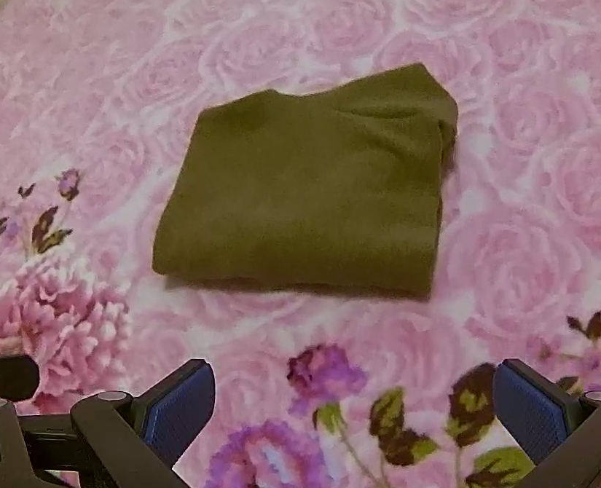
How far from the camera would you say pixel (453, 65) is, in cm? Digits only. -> 53.0
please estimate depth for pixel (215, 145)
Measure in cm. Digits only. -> 49.6
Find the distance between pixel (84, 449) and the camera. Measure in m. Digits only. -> 0.081
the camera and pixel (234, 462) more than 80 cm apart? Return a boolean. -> false
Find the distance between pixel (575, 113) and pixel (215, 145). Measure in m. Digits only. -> 0.343
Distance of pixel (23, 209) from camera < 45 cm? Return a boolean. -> false
